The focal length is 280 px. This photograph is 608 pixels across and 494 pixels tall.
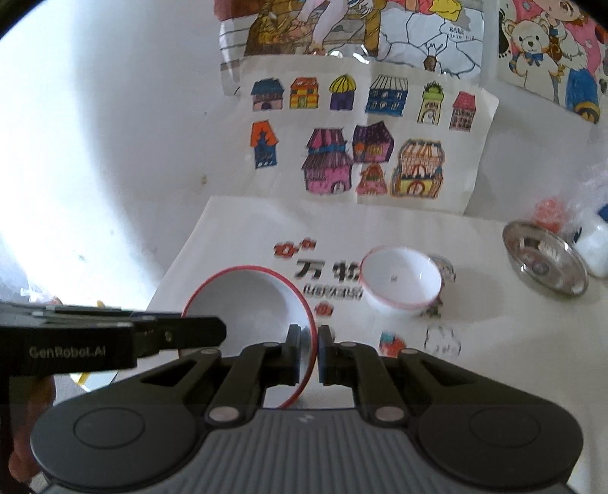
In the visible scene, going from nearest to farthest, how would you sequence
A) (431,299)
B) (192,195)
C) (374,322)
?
(431,299), (374,322), (192,195)

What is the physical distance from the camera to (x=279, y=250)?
37.3 centimetres

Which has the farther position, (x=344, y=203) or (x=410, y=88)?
(x=344, y=203)

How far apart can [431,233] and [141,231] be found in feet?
1.997

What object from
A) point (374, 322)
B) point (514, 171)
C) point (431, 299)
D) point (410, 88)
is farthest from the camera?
point (514, 171)

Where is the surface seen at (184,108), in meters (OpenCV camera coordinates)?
(-0.202, -0.256, 0.379)

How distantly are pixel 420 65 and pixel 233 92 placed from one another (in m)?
0.275

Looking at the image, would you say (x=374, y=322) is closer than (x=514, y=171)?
Yes

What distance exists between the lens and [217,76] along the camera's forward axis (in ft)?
1.119

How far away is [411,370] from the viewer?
0.076 metres

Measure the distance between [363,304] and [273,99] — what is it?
0.313m

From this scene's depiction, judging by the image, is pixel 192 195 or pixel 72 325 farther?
pixel 192 195

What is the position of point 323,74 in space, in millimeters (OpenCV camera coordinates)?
(22, -265, 328)

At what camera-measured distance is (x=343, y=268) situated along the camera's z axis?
0.346 meters

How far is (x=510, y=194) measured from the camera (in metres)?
0.395

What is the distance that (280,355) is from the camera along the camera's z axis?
0.100 meters

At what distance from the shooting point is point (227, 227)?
413 mm

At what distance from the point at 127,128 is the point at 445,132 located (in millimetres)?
555

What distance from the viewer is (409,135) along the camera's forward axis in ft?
1.223

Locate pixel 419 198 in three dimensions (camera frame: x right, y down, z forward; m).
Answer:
(0.185, -0.110, 0.433)

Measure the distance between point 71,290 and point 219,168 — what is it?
950 mm

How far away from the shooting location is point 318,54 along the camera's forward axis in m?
0.308

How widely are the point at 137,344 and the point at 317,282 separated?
245mm
